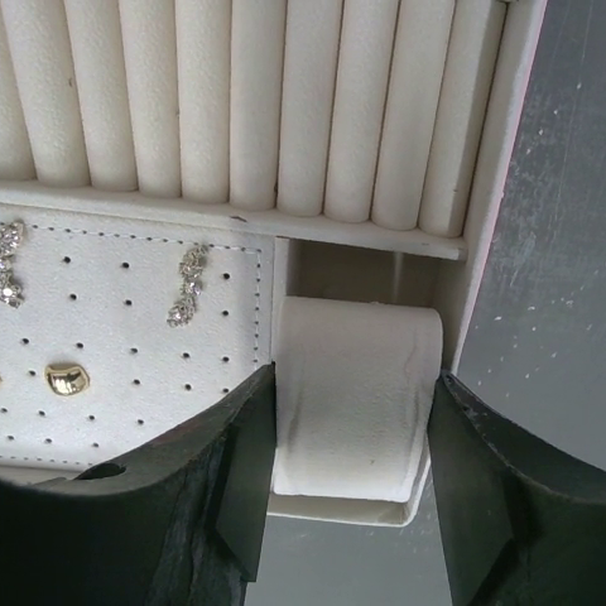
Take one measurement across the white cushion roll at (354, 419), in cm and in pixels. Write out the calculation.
Physical span ≈ 5.6 cm
Endpoints: (349, 498), (363, 303)
Span in the image = √((363 - 349)² + (498 - 303)²) = 196 px
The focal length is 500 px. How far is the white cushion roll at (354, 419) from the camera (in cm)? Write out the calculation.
Distance from the camera = focal length × physical span / span in the image = 500 × 5.6 / 196 = 14.3 cm
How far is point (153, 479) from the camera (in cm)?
6.7
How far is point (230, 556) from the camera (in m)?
0.088
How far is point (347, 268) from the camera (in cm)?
15.4
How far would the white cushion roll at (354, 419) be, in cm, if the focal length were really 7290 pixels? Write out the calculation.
Distance from the camera = focal length × physical span / span in the image = 7290 × 5.6 / 196 = 208.3 cm
